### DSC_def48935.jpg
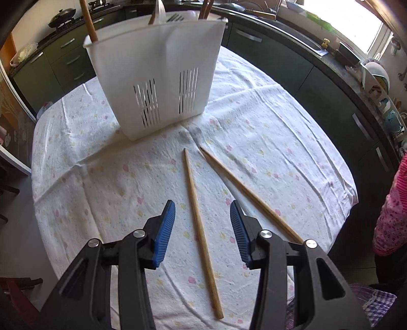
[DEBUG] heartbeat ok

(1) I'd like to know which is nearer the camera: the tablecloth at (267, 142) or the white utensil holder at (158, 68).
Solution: the white utensil holder
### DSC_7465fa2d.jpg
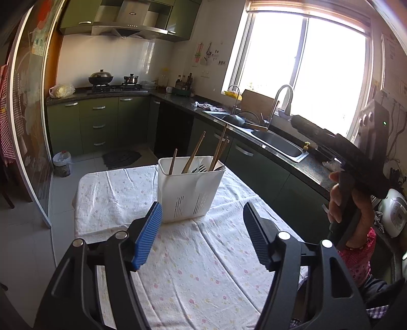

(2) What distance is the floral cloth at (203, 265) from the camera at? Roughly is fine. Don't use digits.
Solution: twelve inches
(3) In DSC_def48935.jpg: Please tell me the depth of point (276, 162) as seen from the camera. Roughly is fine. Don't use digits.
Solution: nine inches
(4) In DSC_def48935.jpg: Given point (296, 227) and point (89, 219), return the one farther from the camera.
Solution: point (296, 227)
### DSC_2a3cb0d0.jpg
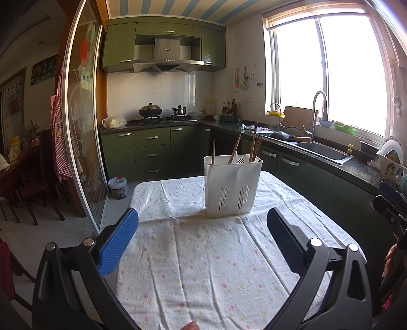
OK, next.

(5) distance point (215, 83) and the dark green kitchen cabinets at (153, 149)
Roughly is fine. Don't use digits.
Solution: sixty-one inches
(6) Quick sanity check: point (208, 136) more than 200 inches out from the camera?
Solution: no
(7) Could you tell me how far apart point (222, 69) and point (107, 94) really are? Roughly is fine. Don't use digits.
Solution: seventy-two inches
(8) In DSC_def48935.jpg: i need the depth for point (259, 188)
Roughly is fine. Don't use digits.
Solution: eight inches
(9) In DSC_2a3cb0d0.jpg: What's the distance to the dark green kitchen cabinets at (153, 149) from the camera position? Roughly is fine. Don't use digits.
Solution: seventy-five inches
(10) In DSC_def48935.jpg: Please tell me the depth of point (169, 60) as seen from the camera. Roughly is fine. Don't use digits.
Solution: five inches
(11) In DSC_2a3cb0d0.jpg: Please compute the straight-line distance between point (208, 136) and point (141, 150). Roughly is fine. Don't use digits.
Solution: thirty-three inches
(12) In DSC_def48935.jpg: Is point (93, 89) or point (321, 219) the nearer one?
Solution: point (321, 219)
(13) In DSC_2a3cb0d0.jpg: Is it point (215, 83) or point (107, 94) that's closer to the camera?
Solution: point (107, 94)
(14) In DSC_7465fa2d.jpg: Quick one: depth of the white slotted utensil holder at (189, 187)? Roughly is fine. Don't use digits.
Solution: thirteen inches
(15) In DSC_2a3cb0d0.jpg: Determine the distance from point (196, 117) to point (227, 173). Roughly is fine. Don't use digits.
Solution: eighty-eight inches
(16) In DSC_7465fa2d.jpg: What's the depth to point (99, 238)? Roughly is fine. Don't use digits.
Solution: eleven inches
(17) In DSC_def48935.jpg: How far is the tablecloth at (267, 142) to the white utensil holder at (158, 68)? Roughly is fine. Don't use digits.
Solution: eight inches
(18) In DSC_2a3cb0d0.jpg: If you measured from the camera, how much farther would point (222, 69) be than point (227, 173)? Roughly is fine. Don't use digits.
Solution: seventy inches
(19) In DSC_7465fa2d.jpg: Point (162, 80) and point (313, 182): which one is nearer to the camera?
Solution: point (313, 182)
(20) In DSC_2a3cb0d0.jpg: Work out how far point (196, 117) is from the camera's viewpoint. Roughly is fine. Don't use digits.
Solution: ninety-six inches
